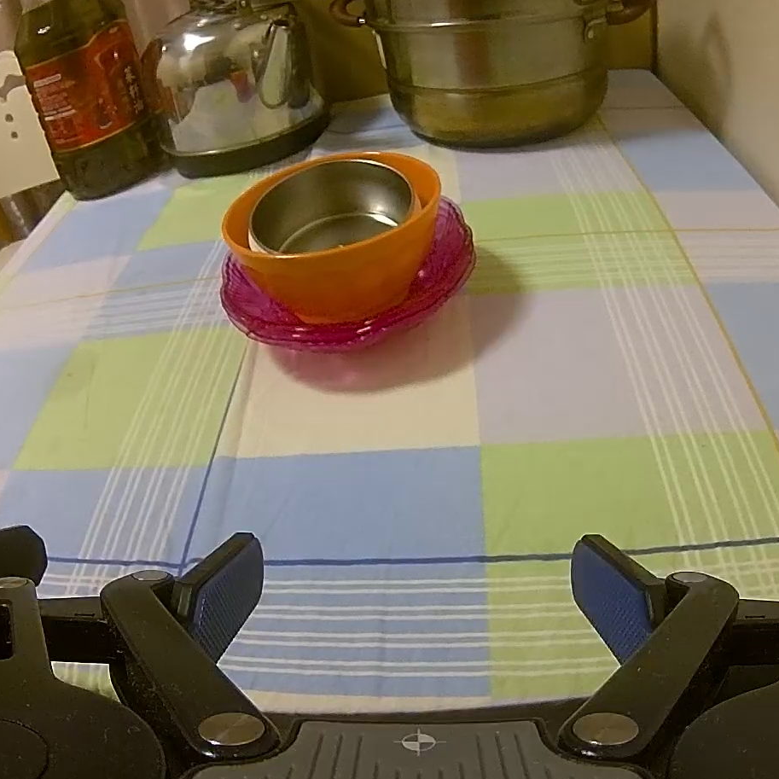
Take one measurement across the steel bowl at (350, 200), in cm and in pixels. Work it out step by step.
Actual size ≈ 11.6 cm
Edges: (249, 225), (408, 184)
Size in pixels = √((408 - 249)² + (225 - 184)²) = 164 px
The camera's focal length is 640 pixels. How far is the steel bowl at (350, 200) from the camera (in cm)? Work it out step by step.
Depth = focal length × actual size / size in pixels = 640 × 11.6 / 164 = 45.3 cm
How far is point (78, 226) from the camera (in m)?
0.716
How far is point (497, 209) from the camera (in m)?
0.563
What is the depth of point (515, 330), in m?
0.436
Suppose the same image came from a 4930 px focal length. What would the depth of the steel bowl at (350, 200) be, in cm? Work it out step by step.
Depth = focal length × actual size / size in pixels = 4930 × 11.6 / 164 = 348.7 cm
